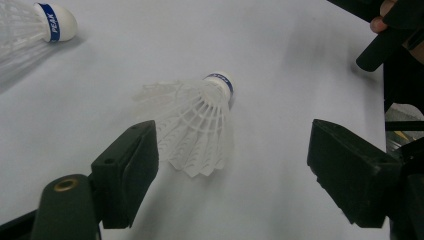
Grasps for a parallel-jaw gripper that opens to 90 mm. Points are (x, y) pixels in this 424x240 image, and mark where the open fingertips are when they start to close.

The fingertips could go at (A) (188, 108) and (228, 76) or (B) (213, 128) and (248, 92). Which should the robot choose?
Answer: A

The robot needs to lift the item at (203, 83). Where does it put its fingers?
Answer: [[215, 122], [233, 81]]

